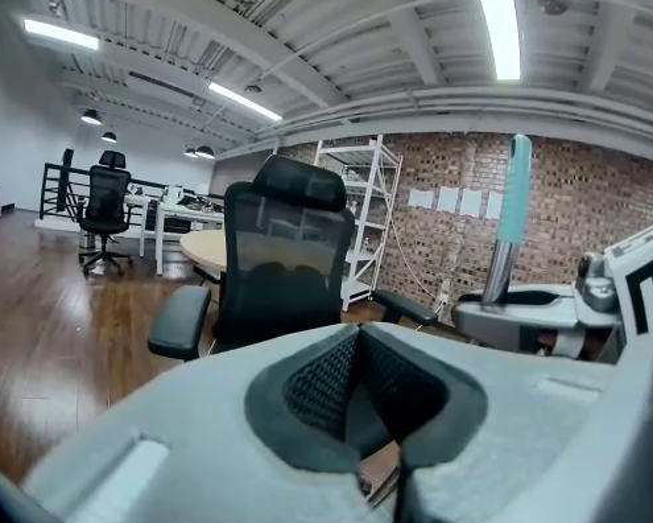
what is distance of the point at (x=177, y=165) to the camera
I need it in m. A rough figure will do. About 4.3 meters
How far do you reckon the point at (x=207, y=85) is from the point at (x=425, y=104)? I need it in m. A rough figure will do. About 3.7 meters
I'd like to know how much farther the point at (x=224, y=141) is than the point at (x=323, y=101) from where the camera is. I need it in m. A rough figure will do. About 2.4 meters
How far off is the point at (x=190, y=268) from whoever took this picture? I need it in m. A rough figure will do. About 2.5 meters
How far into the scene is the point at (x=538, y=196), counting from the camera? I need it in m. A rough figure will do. About 1.3 meters
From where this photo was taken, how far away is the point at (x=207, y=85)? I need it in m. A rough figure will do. About 2.6 meters
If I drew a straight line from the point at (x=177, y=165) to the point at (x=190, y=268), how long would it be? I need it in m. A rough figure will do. About 3.6 meters
